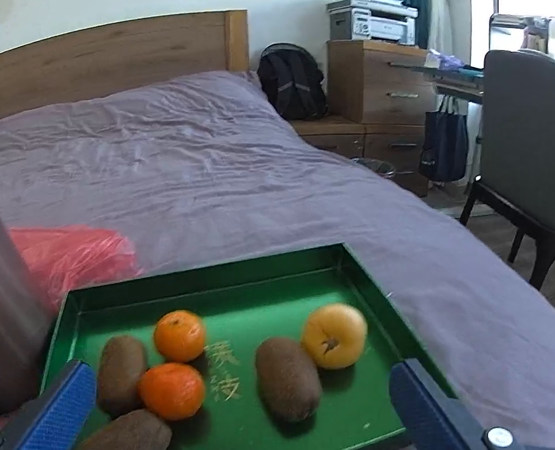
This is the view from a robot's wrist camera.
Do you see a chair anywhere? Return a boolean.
True

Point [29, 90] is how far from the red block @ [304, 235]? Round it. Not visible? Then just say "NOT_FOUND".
NOT_FOUND

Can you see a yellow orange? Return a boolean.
True

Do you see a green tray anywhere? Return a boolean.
True

